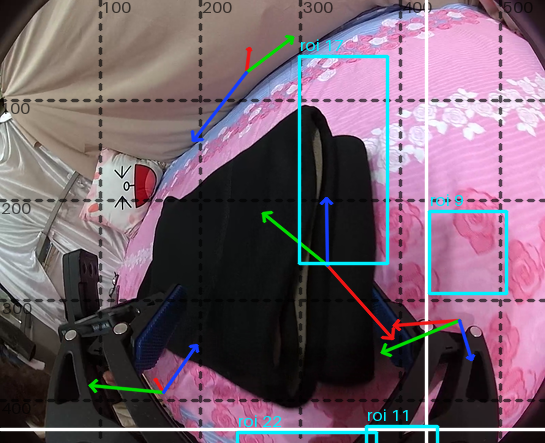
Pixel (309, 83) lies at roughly 29.2 cm from the camera.
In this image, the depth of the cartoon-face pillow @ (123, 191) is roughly 72.5 cm.
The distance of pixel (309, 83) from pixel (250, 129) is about 13.8 cm.
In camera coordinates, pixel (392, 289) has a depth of 9.4 cm.
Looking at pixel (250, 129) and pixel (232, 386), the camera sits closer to pixel (232, 386).
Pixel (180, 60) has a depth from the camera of 32.6 cm.
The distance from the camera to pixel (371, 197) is 11.9 cm.
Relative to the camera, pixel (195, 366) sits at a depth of 16.1 cm.
